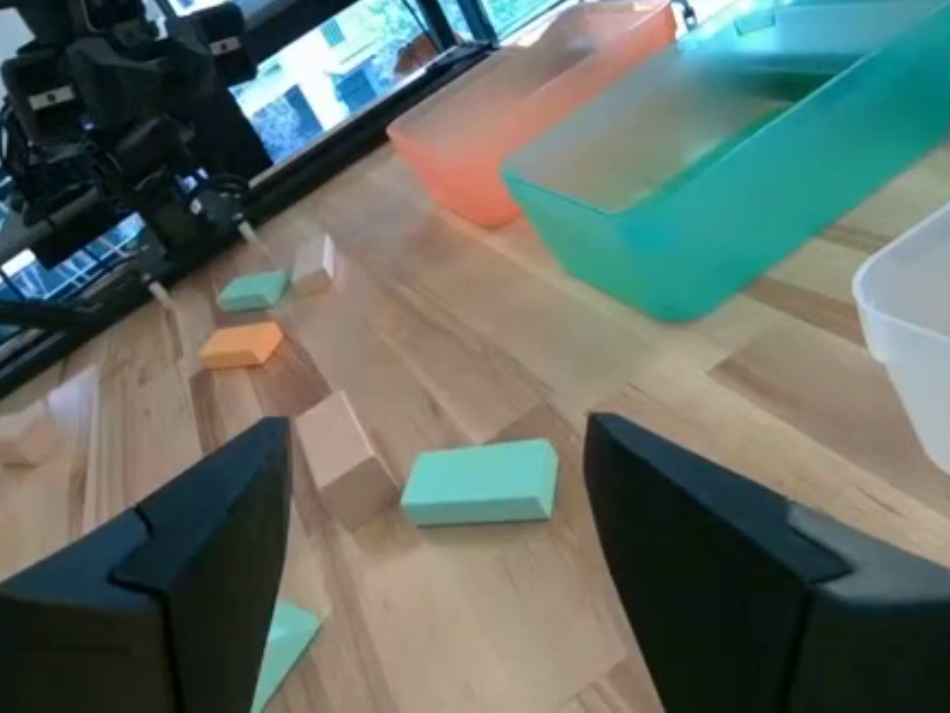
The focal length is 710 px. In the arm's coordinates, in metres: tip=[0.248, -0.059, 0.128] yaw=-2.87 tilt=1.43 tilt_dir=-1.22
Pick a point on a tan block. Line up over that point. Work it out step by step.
Tan block: at (354, 480)
Spot straight below the gripper: below the picture
Error right in the picture ≈ -0.089 m
Error up in the picture ≈ 0.150 m
Picture right, in the arm's axes = (cos(yaw), sin(yaw)) = (cos(-2.87), sin(-2.87)) = (-0.963, -0.268)
Picture up, in the arm's axes = (-sin(yaw), cos(yaw)) = (0.268, -0.963)
Move = error right × picture right + error up × picture up = -0.089 × (-0.963, -0.268) + 0.150 × (0.268, -0.963) = (0.126, -0.121) m
New position = tip + move = (0.248, -0.059) + (0.126, -0.121) = (0.374, -0.180) m
Distance to move = √(0.126² + (-0.121)²) = 0.175 m
Lined up already (within 0.02 m)? 0.175 ≥ 0.02, so no
